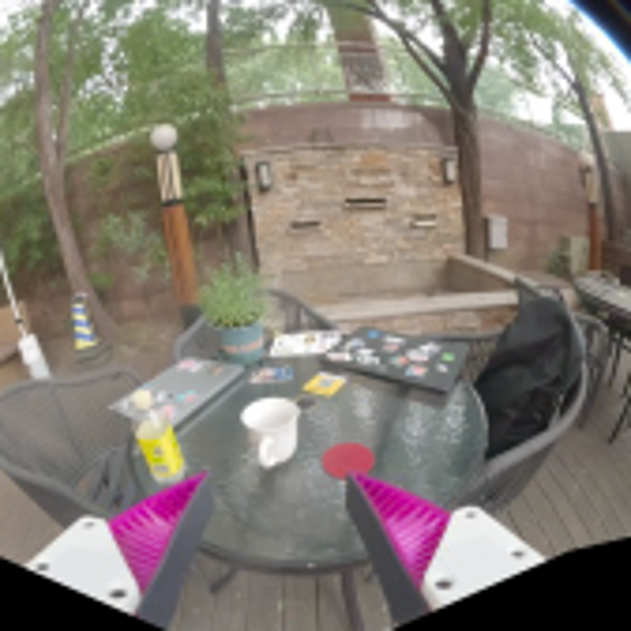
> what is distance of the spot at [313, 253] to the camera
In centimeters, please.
374.4 cm.
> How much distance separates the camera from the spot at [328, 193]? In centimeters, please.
354.6 cm.
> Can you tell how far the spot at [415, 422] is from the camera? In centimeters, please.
64.5 cm.
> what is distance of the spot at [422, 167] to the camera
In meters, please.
3.541 m.
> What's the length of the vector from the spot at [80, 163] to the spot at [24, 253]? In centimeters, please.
119.0 cm.
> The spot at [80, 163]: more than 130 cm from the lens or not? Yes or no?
Yes.
